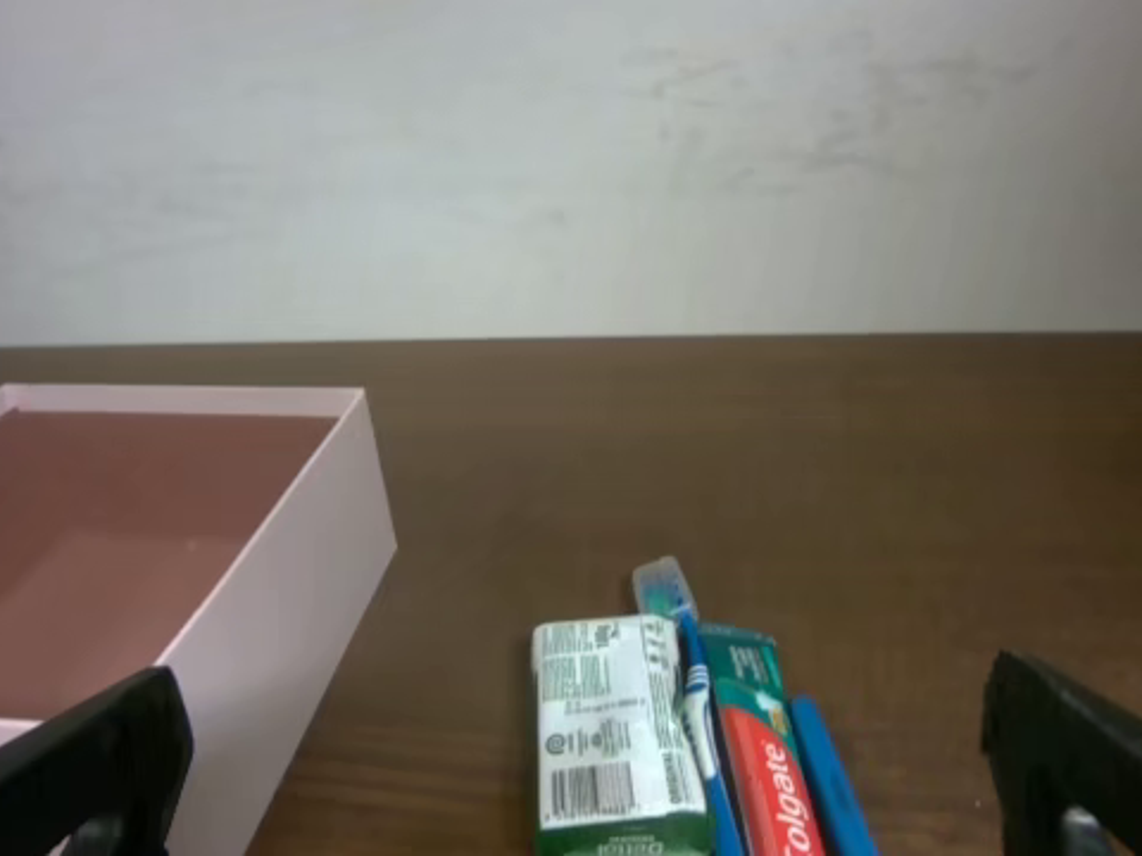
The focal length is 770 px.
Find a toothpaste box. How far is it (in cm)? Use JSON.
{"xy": [779, 816], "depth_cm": 24.2}
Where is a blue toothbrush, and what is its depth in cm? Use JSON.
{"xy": [662, 590], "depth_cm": 34.6}
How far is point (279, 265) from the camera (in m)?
0.635
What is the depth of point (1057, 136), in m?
0.524
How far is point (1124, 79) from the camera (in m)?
0.503
